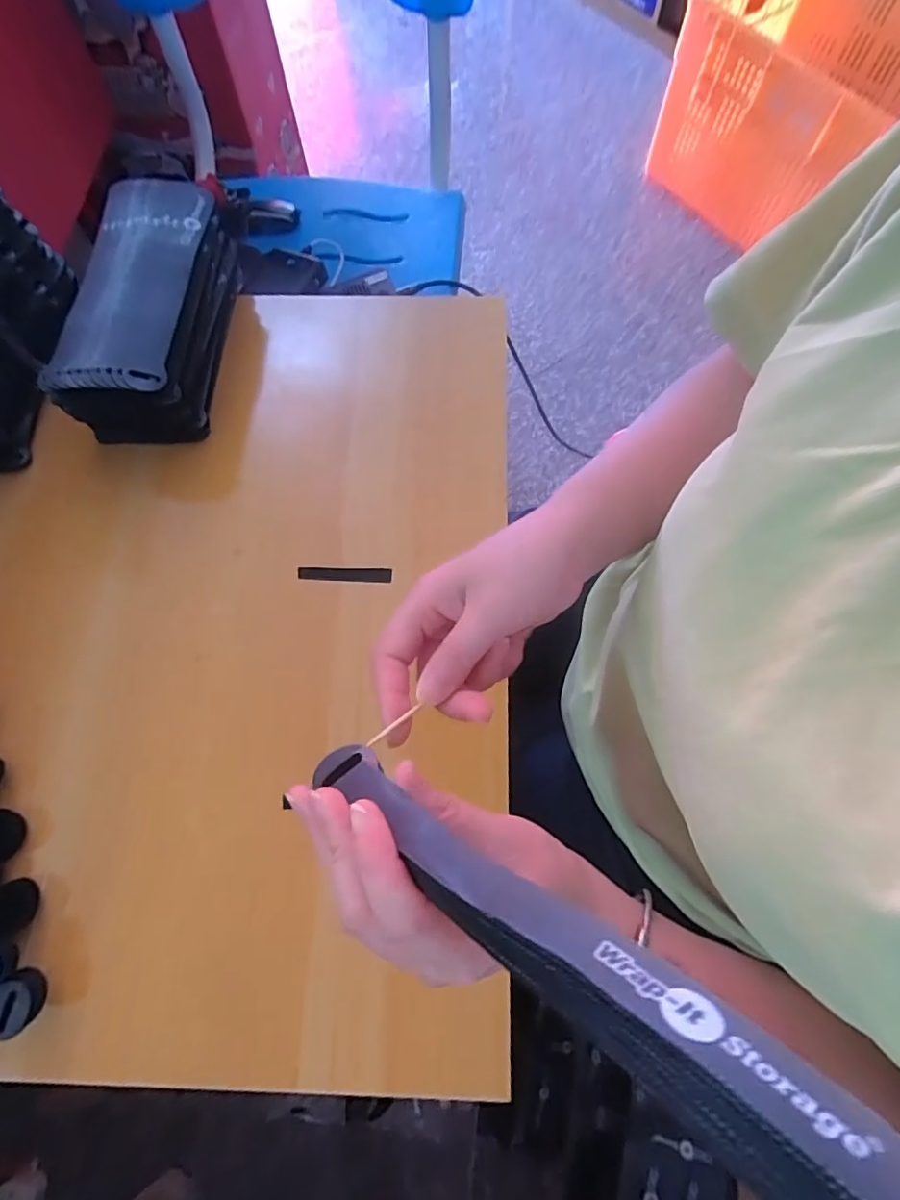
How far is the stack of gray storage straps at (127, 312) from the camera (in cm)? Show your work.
Edge pixels: (170, 179), (114, 445)
Real span ≈ 22.4 cm
Span in pixels = √((170 − 114)² + (445 − 179)²) = 272 px
Focal length ≈ 550 px
Distance from the camera = focal length × real span / span in pixels = 550 × 22.4 / 272 = 45.3 cm
